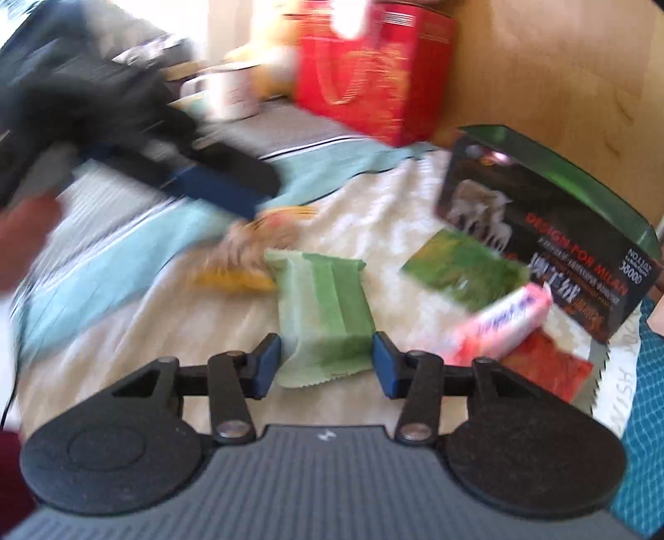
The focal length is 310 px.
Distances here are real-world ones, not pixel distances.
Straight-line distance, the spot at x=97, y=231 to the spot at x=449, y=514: 31.1 cm.
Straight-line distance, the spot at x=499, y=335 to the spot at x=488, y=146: 14.0 cm.
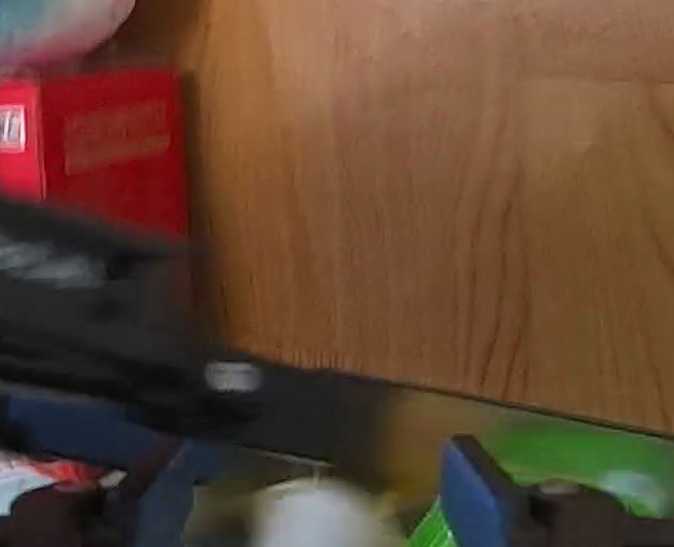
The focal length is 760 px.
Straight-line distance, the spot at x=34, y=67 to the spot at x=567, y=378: 28.3 cm.
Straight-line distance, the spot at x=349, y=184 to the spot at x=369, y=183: 1.1 cm.
